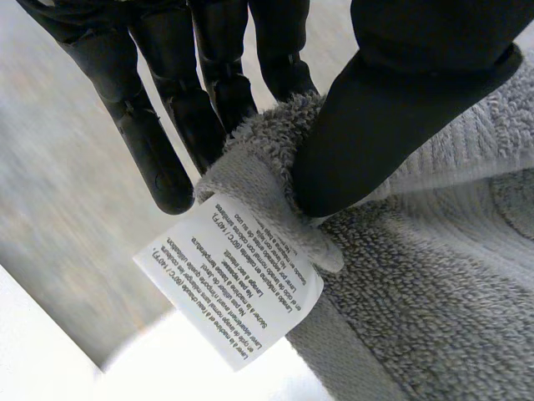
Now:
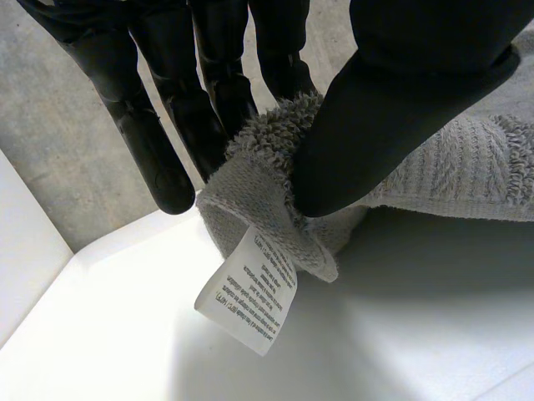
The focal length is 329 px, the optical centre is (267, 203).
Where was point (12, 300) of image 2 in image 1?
out of view
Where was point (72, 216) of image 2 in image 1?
[94, 329]
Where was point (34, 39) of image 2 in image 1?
[36, 155]
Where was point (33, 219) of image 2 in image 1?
[55, 347]
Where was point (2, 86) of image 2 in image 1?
[7, 209]
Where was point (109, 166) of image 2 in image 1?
[128, 269]
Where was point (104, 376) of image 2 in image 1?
out of view
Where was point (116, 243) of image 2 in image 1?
[149, 360]
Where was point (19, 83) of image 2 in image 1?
[24, 203]
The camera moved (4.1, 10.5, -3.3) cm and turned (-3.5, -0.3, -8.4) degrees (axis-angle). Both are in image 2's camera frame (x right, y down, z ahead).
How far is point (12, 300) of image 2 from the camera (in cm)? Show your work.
Match in image 1: out of view, so can't triangulate
Depth ≈ 38.2 cm
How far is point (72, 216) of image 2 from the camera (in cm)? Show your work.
Match in image 1: (94, 329)
Lens distortion: small
With the camera's turn undone = (94, 329) rotated by (3.5, 0.3, 8.4) degrees = (85, 281)
Shift in y = 281 - 216 = 65 px
Pixels from centre = 281 - 203 = 78 px
Depth = (focal length * move down - pixels from centre * move ahead) / shift = (329 * 10.5 - 78 * (-3.3)) / 65 = (3454.5 - (-257.4)) / 65 = 3711.9 / 65 = 57.1 cm
